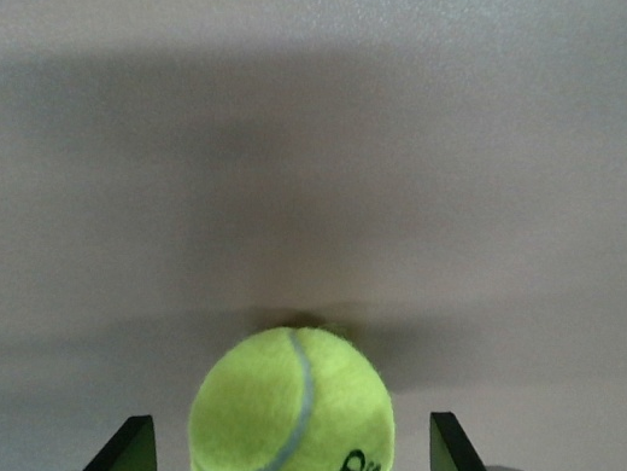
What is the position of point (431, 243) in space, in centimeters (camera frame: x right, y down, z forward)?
(4.0, 0.3, 15.9)

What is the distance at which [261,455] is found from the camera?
123 millimetres

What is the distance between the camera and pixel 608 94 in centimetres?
14.0

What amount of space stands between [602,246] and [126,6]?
169mm

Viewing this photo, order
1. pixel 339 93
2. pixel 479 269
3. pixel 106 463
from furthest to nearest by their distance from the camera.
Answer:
pixel 479 269 > pixel 339 93 > pixel 106 463

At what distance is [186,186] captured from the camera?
0.154m

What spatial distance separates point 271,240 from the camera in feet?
0.525

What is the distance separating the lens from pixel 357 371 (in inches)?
5.59

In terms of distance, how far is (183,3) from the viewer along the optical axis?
5.28 inches

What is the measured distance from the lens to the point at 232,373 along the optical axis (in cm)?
14.1

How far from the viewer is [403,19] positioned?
0.441ft

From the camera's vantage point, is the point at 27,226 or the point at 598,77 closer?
the point at 598,77

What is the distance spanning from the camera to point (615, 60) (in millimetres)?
137

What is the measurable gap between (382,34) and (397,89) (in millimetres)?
16

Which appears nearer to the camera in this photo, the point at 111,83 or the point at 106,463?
the point at 106,463

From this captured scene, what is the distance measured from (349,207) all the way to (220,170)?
43 mm

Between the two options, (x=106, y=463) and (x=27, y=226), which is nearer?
(x=106, y=463)

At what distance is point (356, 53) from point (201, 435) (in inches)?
4.74

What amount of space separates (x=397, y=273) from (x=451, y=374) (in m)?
0.050

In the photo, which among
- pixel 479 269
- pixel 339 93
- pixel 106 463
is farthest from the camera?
pixel 479 269

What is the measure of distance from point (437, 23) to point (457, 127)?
0.100 feet

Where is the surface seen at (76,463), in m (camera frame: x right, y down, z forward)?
(-0.103, 0.099, 0.200)

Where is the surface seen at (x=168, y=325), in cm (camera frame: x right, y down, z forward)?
(-5.4, 3.3, 17.3)
